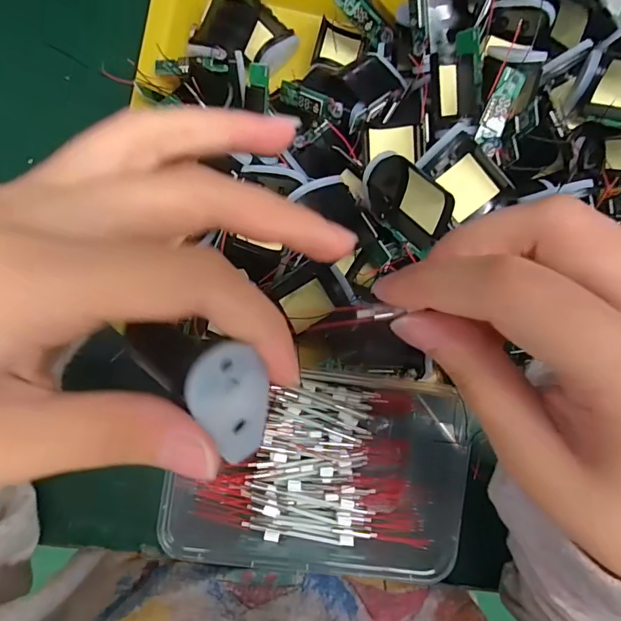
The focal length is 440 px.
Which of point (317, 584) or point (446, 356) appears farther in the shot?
point (317, 584)

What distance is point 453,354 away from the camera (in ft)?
0.420

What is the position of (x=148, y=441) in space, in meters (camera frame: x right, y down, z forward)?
(-0.037, 0.030, 0.102)

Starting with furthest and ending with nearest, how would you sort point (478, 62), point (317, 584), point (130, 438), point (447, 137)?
point (317, 584), point (478, 62), point (447, 137), point (130, 438)

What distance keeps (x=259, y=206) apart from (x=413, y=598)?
26.7cm

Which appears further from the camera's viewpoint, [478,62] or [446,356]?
[478,62]

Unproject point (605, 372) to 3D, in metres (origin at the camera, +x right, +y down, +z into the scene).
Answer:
(0.062, 0.013, 0.092)

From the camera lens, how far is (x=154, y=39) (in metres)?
0.268

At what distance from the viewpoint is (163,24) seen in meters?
0.269

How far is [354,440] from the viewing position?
0.283m

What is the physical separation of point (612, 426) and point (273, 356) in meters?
0.080

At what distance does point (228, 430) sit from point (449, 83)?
22.8cm

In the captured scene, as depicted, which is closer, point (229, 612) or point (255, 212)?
point (255, 212)

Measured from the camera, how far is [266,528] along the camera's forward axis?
0.259 metres

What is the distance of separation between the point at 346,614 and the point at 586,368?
0.223 meters

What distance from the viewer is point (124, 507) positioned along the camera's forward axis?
290mm

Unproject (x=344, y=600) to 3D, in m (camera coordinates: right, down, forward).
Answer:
(0.020, 0.169, 0.257)

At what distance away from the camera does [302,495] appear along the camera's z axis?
0.896 feet

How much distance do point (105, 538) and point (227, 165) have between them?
0.815 feet

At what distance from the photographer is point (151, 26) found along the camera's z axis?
0.268 meters

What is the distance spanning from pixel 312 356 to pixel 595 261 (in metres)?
0.174

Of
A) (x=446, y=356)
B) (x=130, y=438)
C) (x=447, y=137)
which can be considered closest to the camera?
(x=130, y=438)

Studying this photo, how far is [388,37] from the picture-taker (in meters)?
0.276
